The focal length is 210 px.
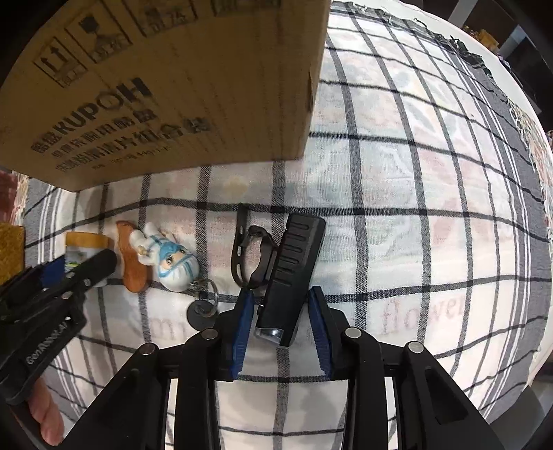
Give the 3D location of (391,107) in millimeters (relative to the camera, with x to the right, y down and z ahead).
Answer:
(96, -113, 140)

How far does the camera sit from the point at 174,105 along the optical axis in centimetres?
6.6

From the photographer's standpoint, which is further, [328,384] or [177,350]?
[328,384]

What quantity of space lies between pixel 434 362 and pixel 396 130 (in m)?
0.16

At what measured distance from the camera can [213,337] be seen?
7.3 cm

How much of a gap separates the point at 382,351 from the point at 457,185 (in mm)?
158

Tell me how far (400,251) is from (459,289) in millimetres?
72

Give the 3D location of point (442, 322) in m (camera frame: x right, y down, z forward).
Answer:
(0.128, 0.066, 0.122)

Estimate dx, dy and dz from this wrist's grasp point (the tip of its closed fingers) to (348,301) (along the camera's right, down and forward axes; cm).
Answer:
(4.3, 0.3, -0.3)

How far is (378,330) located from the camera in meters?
0.12

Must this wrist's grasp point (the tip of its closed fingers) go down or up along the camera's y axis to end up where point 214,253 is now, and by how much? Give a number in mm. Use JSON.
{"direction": "up", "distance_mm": 27}

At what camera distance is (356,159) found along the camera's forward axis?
0.14 m

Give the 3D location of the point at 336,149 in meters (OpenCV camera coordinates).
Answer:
(0.039, -0.062, 0.136)

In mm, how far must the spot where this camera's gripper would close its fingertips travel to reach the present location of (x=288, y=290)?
28

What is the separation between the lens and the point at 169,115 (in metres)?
0.07

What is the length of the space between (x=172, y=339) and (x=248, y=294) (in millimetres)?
76

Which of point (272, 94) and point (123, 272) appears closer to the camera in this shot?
point (272, 94)

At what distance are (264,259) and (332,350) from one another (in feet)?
0.20

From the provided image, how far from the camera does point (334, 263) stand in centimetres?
12.9

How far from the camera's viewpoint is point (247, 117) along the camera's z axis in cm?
8.2

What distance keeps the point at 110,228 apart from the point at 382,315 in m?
0.22

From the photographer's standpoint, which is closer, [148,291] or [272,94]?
[272,94]

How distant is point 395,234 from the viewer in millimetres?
130

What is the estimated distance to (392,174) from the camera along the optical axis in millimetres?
134

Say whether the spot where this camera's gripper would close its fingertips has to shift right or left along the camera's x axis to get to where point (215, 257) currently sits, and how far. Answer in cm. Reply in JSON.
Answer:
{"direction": "left", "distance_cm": 4.2}
